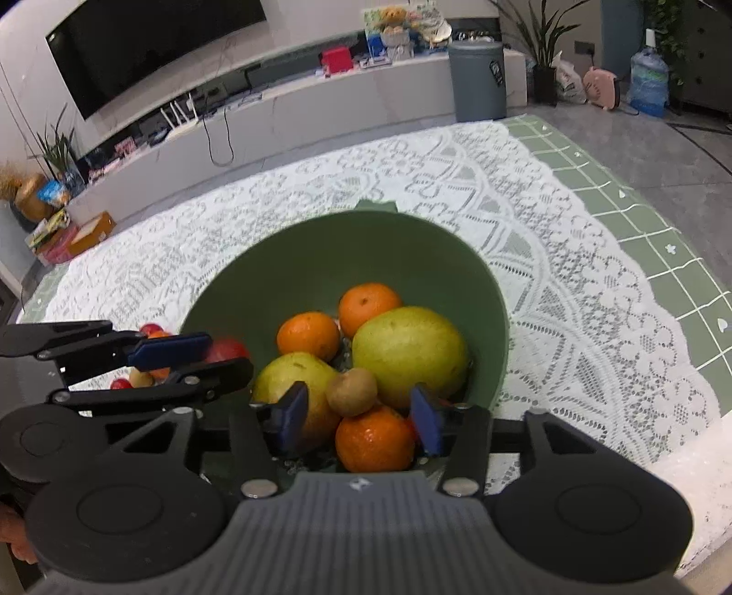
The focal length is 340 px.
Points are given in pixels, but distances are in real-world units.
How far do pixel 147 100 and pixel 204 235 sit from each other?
1.770 m

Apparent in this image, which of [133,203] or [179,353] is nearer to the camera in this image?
[179,353]

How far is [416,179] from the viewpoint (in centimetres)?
40.2

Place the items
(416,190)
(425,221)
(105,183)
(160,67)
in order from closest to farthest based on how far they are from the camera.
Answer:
(425,221)
(416,190)
(160,67)
(105,183)

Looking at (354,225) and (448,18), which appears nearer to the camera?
(354,225)

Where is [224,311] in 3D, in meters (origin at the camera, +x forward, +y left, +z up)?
(0.235, 0.098, -0.002)

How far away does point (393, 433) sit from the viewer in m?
0.175

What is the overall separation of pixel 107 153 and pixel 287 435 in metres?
2.491

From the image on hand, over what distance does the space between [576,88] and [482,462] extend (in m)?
2.148

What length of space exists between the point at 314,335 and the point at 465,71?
1464 millimetres

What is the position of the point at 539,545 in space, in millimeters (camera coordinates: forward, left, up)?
(39, -28, -37)

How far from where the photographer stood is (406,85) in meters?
1.377

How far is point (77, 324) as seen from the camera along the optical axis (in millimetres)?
147

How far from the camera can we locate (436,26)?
49.82 inches

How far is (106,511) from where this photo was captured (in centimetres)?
4.0

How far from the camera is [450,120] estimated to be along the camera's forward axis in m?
1.447

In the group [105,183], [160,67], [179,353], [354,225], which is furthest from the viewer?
[105,183]

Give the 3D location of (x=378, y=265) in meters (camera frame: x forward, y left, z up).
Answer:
(0.254, -0.013, 0.032)

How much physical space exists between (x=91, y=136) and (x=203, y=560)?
248.8 cm

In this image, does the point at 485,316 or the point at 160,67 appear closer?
the point at 485,316

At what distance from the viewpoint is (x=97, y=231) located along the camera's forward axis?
1.569 meters

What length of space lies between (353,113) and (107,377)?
1566 mm

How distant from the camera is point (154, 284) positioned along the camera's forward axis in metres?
0.400
